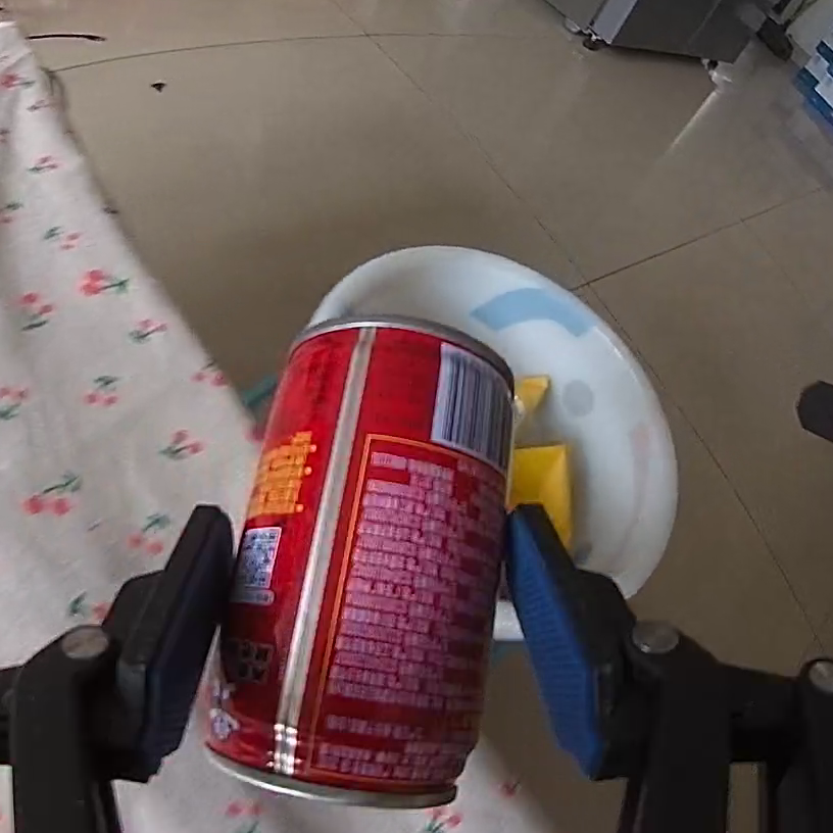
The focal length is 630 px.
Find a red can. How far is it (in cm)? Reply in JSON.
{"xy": [360, 616], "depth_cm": 8.4}
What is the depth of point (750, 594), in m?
0.64
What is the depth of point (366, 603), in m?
0.08
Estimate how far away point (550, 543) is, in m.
0.10
